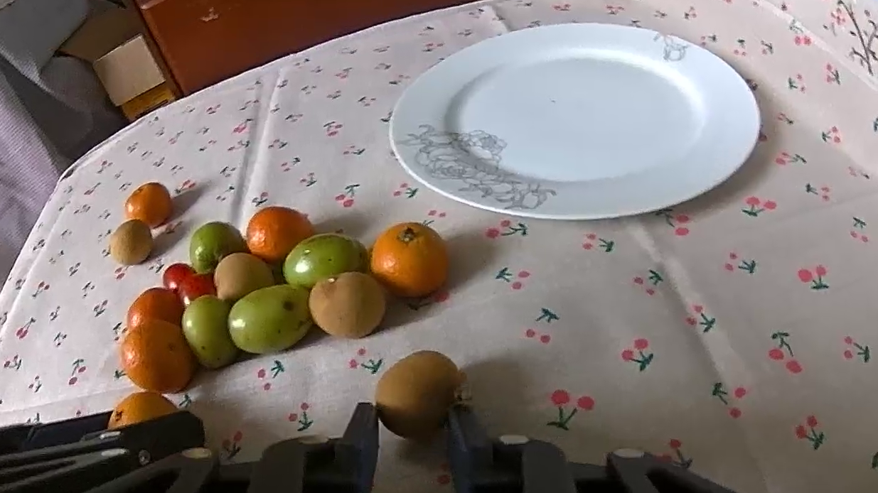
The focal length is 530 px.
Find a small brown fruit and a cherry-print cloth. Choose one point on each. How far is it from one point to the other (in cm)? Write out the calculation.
Small brown fruit: at (418, 390), depth ≈ 15.4 cm
Cherry-print cloth: at (785, 332), depth ≈ 15.7 cm
Offset across the image ≈ 13.5 cm
Depth offset = 15.7 − 15.4 = 0.3 cm
Straight-line distance = √(offset across the image² + depth offset²) = √(13.5² + 0.3²) = 13.5 cm
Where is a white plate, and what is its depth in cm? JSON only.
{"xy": [572, 121], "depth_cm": 26.9}
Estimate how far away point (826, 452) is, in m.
0.124
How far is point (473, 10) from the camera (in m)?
0.406
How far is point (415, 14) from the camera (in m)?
0.425
